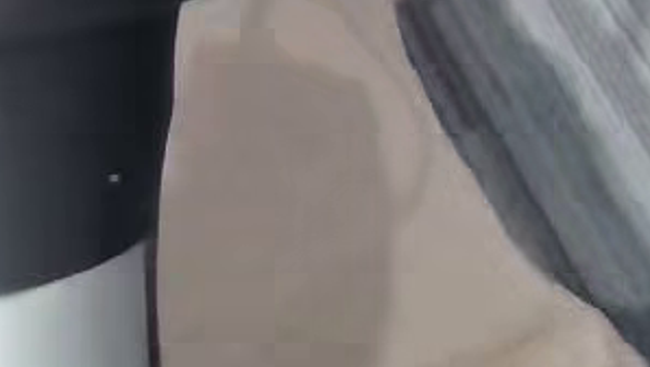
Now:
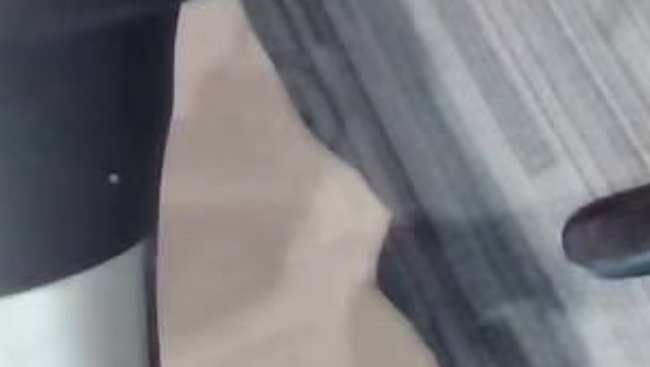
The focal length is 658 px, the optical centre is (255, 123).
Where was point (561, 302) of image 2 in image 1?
out of view
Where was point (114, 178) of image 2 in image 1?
on the gripper
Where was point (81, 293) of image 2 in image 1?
on the gripper
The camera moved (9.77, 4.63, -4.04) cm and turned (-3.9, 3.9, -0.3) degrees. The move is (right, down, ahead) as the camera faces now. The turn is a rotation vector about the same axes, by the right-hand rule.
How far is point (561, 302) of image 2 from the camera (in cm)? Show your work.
Match in image 1: out of view, so can't triangulate
Estimated depth ≈ 57.9 cm
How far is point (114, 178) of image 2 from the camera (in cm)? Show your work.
Match in image 1: it moves with the camera, so can't triangulate
Estimated depth ≈ 5.8 cm
